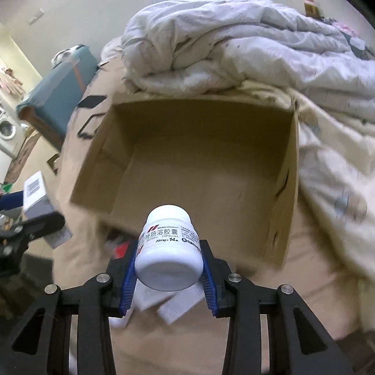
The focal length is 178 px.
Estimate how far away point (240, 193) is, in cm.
25.6
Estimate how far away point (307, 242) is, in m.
0.195
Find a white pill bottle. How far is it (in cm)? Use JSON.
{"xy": [169, 254], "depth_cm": 8.4}
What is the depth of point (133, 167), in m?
0.338
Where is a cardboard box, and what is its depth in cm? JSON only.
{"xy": [200, 161], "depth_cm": 29.8}
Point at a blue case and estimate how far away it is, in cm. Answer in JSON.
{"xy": [61, 86], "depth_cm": 45.5}
